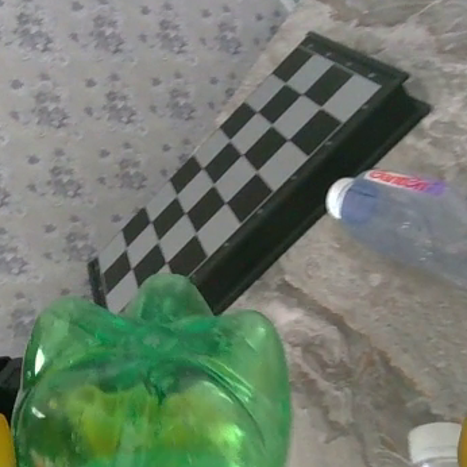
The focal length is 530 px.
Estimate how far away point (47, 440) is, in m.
0.097
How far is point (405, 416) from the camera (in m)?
0.307
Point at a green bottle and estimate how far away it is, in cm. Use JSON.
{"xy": [153, 415], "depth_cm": 9.9}
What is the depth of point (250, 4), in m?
0.731
